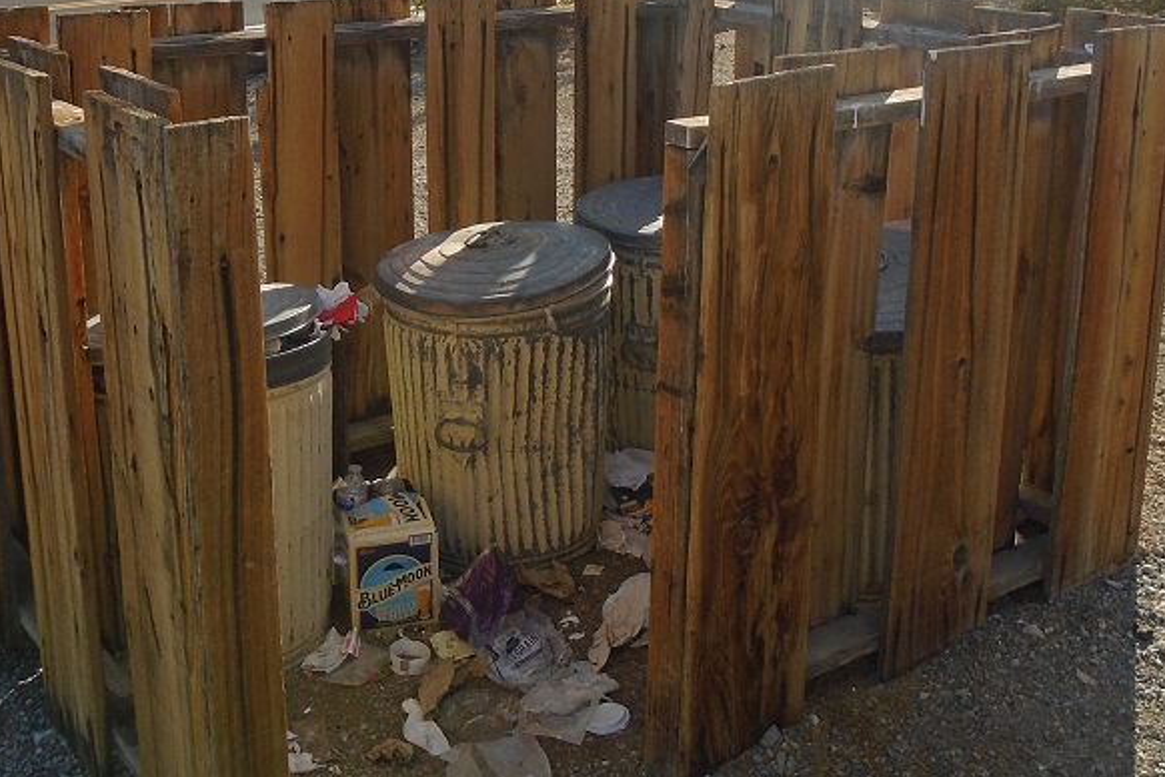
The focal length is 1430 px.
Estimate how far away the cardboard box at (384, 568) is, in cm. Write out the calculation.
Opposite edges: (389, 493), (389, 629)
Real size: about 35.3 cm
Apparent size = 629 - 493 = 136 px
Depth = focal length * real size / apparent size = 1430 * 35.3 / 136 = 371.2 cm
